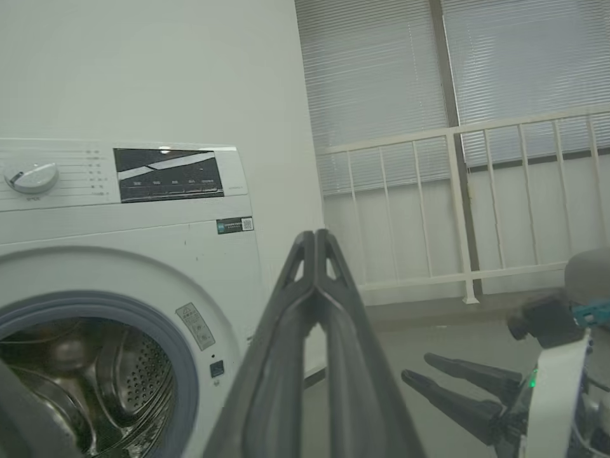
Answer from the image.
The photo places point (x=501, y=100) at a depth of 4.5 feet.
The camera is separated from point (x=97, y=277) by 1.4 feet.
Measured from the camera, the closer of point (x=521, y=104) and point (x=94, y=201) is point (x=94, y=201).
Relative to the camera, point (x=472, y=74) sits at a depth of 4.5 feet.
